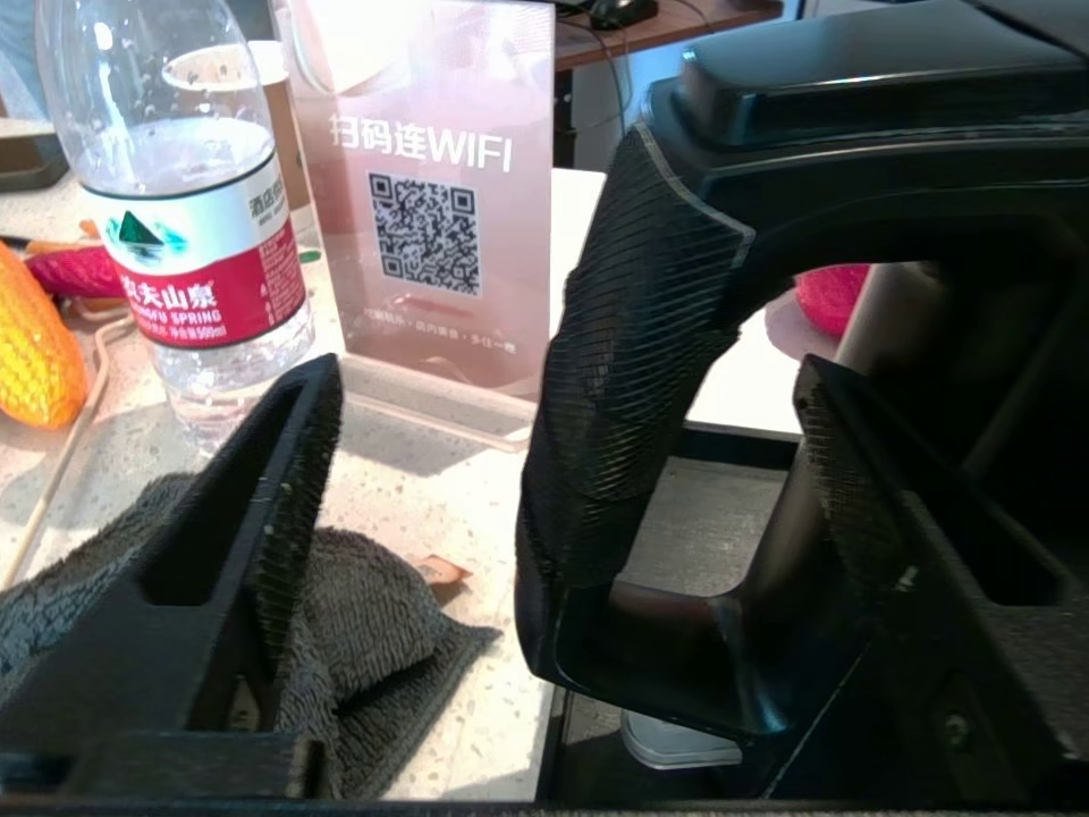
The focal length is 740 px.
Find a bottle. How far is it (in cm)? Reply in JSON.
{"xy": [149, 72], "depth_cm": 20.8}
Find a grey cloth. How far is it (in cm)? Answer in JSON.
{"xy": [380, 654], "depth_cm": 21.3}
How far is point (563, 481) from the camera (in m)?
0.12
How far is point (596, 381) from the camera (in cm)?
10.9
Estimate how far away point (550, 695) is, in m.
0.22
